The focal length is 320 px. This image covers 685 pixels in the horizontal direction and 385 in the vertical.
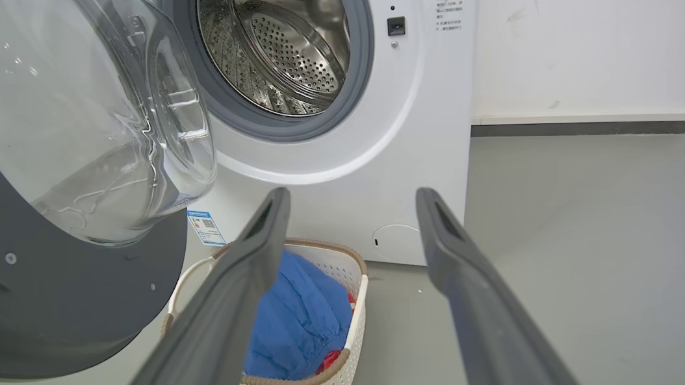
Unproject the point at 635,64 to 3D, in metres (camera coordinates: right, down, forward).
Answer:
(0.805, -0.350, 0.826)

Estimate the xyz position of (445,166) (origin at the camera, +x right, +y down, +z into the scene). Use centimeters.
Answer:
(16.0, -4.1, 49.7)

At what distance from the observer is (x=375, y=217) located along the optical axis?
603mm

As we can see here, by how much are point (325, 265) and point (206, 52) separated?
1.475 feet

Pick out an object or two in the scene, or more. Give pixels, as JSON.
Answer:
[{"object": "door", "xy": [63, 311]}]

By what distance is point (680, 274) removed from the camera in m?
0.573

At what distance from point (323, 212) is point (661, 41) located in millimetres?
988

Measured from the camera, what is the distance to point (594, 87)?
89.1 centimetres

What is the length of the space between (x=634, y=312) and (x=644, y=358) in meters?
0.083

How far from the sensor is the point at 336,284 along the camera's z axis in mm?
595

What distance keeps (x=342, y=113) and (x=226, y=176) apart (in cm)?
27.7

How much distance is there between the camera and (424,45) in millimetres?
399

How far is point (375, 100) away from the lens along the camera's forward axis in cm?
47.9

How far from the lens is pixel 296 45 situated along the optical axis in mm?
840

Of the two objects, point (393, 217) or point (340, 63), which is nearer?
point (393, 217)

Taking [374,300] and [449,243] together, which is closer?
[449,243]

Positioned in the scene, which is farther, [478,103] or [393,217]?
[478,103]

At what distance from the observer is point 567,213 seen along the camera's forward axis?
747 mm
